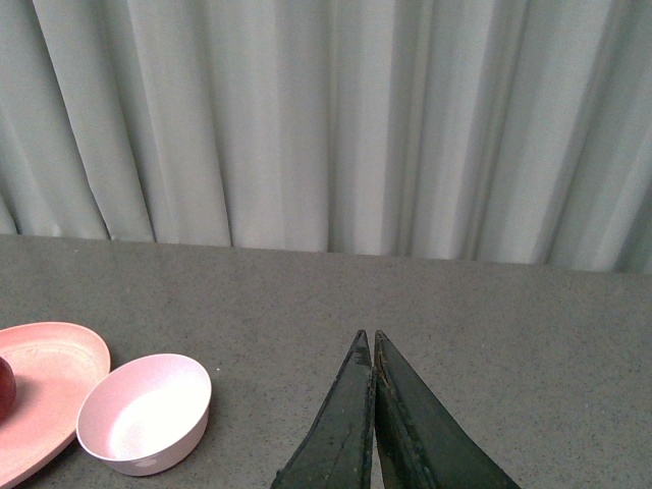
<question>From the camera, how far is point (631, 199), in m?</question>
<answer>Looking through the camera, point (631, 199) is about 0.606m away.</answer>
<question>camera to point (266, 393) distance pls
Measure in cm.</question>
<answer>In camera coordinates, point (266, 393) has a depth of 44.7cm.</answer>
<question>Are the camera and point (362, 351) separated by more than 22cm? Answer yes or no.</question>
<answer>no</answer>
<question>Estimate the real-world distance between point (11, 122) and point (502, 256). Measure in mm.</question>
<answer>Measured point to point, point (11, 122) and point (502, 256) are 833mm apart.</answer>
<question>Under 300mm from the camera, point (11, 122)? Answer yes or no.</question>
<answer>no</answer>
